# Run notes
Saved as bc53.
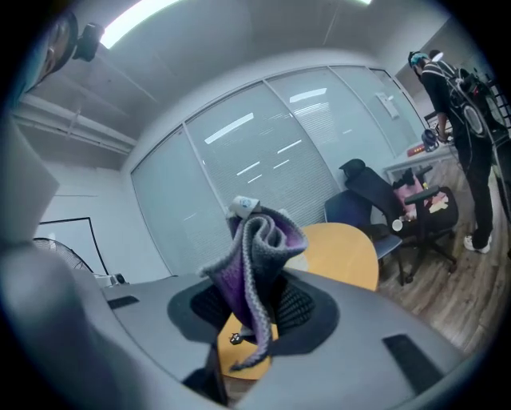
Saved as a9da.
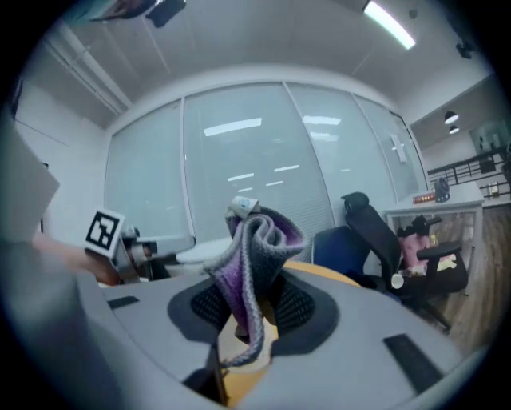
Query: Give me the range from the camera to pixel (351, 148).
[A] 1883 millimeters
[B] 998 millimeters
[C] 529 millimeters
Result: B
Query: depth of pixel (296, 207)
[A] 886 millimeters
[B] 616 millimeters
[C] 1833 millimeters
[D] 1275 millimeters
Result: A
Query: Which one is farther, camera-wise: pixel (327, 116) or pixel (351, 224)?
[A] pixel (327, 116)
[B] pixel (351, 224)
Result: A
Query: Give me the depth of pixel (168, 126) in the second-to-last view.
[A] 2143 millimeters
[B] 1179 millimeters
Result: B
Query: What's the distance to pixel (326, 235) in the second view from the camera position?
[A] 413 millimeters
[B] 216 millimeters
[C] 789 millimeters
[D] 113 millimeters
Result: C
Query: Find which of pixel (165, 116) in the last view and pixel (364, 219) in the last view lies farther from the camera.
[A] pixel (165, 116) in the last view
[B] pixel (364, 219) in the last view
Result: A
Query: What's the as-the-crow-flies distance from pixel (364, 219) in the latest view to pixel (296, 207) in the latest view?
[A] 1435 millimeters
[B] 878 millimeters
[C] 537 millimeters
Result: C
